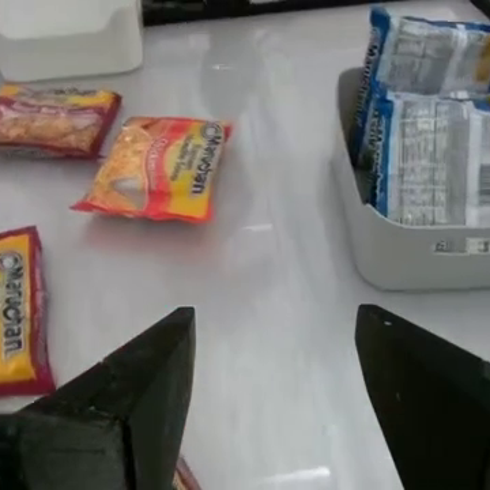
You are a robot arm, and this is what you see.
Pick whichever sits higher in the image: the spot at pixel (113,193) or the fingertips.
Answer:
The spot at pixel (113,193).
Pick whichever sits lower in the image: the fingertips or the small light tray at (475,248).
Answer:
The fingertips.
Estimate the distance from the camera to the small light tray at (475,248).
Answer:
About 0.29 m.
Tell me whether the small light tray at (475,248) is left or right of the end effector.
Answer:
Right.
